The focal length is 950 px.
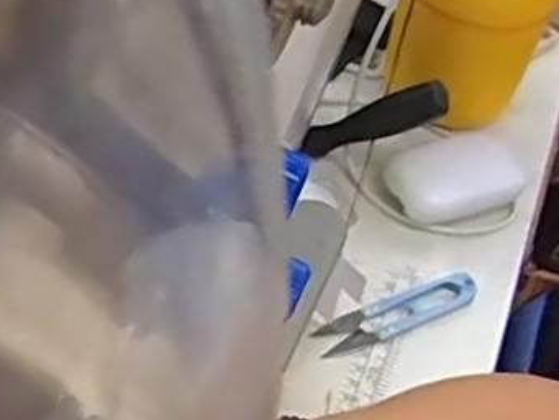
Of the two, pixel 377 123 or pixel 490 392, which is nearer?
pixel 490 392

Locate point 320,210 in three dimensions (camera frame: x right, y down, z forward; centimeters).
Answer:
(2.0, 0.0, 46.1)

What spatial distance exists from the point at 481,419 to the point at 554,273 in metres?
0.28

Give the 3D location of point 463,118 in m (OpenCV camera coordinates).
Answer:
(0.123, -0.061, 0.646)

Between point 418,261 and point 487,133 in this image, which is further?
point 487,133

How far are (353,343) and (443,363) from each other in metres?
0.05

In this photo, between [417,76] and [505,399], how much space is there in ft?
0.92

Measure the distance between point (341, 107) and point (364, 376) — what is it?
200 mm

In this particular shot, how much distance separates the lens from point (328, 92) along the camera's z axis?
65.4cm

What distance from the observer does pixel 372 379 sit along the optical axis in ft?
1.69

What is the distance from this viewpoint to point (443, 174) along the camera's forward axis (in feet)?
1.93

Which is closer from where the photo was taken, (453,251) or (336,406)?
(336,406)

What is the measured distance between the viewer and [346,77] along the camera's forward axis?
2.158 ft

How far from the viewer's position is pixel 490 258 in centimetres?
56.8

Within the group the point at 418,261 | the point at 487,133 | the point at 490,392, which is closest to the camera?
the point at 490,392

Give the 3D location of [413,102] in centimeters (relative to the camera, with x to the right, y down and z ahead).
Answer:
(7.9, -6.3, 56.2)

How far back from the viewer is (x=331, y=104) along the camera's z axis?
0.64 metres

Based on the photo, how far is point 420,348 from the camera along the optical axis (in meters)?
0.53

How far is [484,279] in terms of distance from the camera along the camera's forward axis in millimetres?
553

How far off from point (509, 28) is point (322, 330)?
0.21 metres

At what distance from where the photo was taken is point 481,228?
0.59 m

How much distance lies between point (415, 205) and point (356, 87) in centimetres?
11.3

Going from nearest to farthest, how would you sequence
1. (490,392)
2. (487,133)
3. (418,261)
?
(490,392), (418,261), (487,133)
